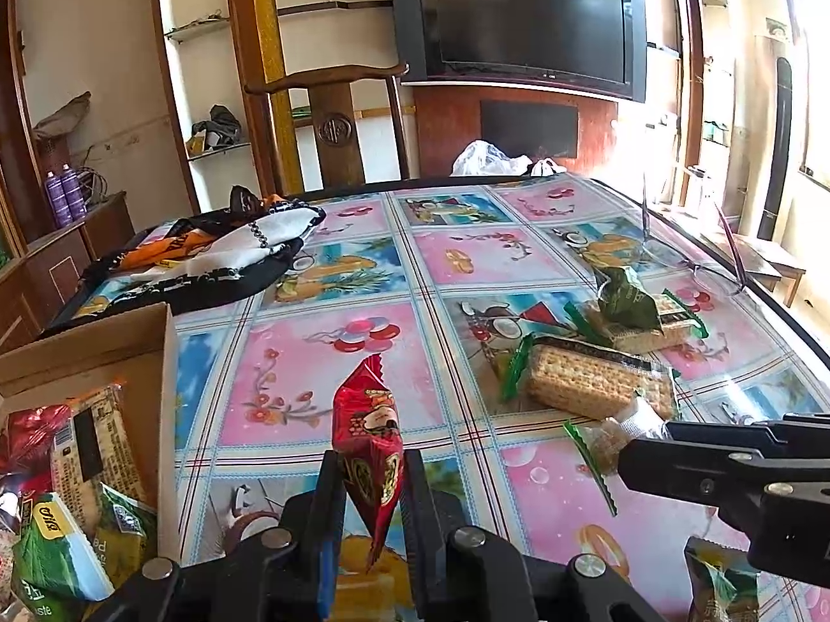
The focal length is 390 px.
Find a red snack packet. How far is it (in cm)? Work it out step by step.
Location: (369, 440)
Edge pixels: (343, 465), (403, 455)
Span in the image = sqrt((403 - 343)**2 + (465 - 455)**2) = 61 px
True span ~ 1.7 cm
Distance from the camera = focal length * true span / span in the image = 390 * 1.7 / 61 = 10.9 cm
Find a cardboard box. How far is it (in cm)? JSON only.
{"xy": [145, 338], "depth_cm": 26.9}
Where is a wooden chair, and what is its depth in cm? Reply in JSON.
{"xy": [337, 121], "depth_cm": 95.6}
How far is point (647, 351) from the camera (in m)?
0.228
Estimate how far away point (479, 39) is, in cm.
107.1
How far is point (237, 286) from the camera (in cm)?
33.2
